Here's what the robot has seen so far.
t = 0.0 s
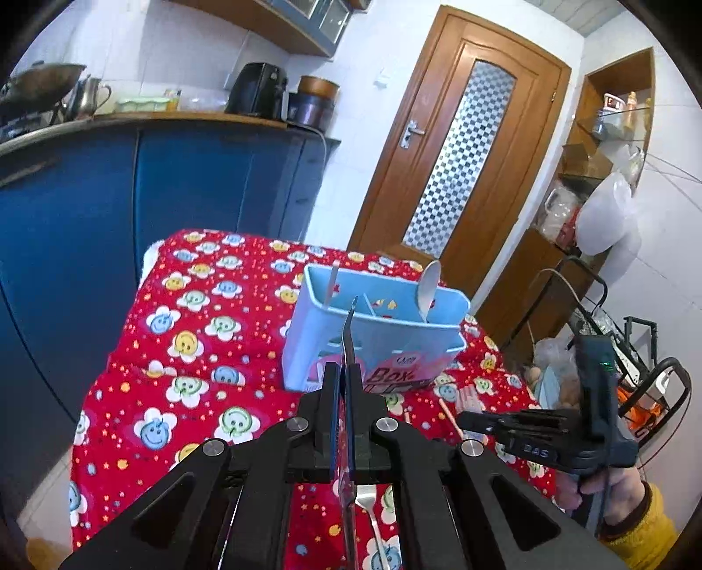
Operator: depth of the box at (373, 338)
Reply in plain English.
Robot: The range from the camera to the box at (373, 338) is 219 millimetres.
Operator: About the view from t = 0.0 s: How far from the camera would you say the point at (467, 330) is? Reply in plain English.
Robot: The point at (467, 330) lies at roughly 454 millimetres from the camera.
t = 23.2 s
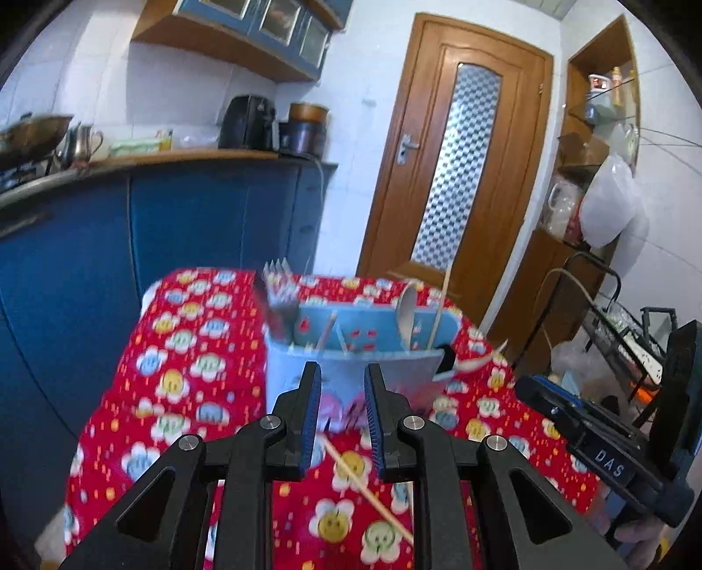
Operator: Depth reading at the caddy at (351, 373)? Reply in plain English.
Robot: Measured from the camera, the caddy at (351, 373) is 204 millimetres away.
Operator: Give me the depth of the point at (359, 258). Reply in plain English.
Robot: The photo places the point at (359, 258) at a depth of 1674 millimetres.
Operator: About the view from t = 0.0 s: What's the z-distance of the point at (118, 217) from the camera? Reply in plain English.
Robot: The distance from the camera to the point at (118, 217) is 430 millimetres.
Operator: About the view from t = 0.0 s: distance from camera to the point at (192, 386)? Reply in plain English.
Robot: The point at (192, 386) appears at a camera distance of 211 millimetres.
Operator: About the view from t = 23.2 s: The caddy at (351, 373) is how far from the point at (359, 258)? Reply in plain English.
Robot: In the real scene, the point at (359, 258) and the caddy at (351, 373) are separated by 1506 millimetres, point to point.
